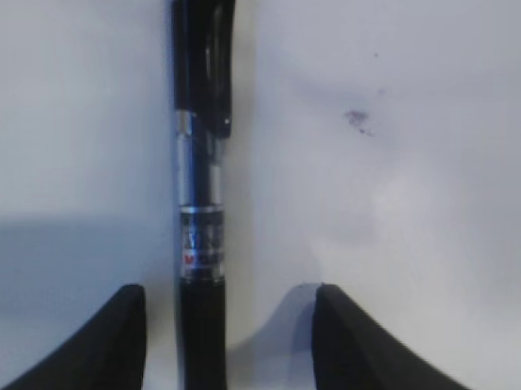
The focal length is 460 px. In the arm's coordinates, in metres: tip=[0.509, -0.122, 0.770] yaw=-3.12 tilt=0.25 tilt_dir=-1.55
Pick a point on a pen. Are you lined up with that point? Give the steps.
Pen: pixel (201, 258)
Spot straight below the gripper: (229, 319)
Offset right in the picture ≈ -0.007 m
Offset up in the picture ≈ 0.018 m
Picture right, in the arm's axes = (cos(yaw), sin(yaw)) = (cos(-3.12), sin(-3.12)) = (-1.000, -0.022)
Picture up, in the arm's axes = (-sin(yaw), cos(yaw)) = (0.022, -1.000)
Move = offset right × picture right + offset up × picture up = -0.007 × (-1.000, -0.022) + 0.018 × (0.022, -1.000) = (0.007, -0.018) m
Goal = tip + move = (0.509, -0.122) + (0.007, -0.018) = (0.516, -0.140) m
Distance to move = √(0.007² + (-0.018)²) = 0.019 m
Lined up (within 0.02 m)? 0.019 < 0.02, so yes
